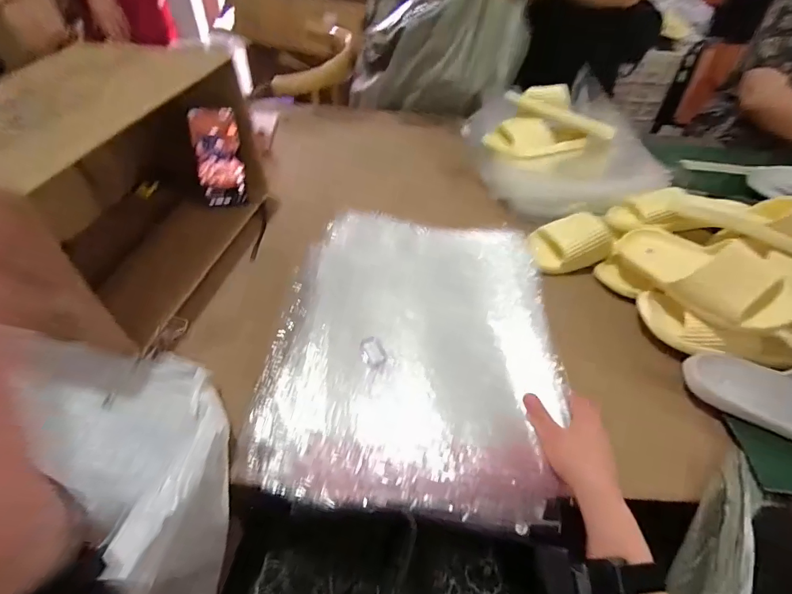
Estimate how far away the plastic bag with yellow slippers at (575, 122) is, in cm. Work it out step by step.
Edges: (483, 181), (630, 122)
Physical span ≈ 33.8 cm
Apparent span = √((630 - 483)² + (181 - 122)²) = 158 px
Focal length ≈ 420 px
Distance = focal length × physical span / apparent span = 420 × 33.8 / 158 = 89.8 cm
